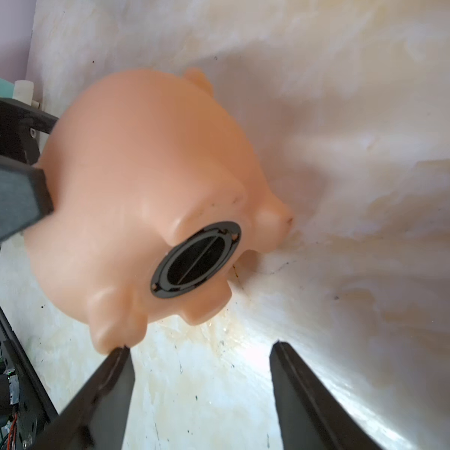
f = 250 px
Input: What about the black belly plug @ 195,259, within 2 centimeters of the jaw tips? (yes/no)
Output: No
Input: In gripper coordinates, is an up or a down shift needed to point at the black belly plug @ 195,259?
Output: Up
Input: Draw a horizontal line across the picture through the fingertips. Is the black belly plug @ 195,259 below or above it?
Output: Above
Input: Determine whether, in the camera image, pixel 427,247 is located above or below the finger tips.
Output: Above
